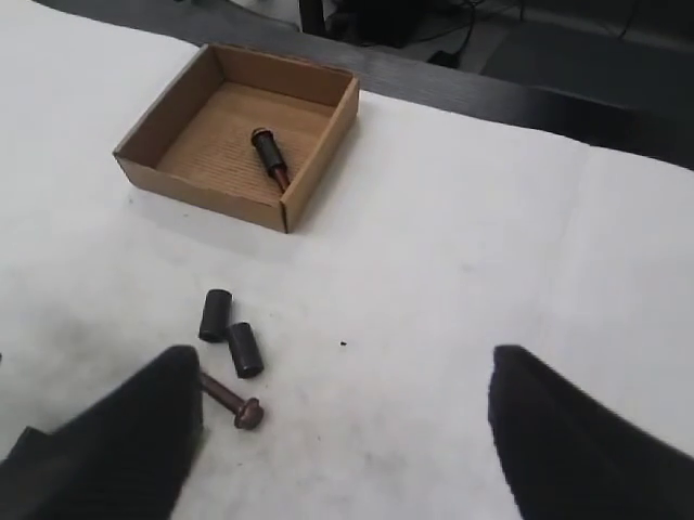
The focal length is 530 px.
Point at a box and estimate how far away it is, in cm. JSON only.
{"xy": [200, 185], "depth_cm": 40.9}
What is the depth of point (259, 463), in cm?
32.4
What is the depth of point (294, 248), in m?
0.413
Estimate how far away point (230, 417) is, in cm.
34.1
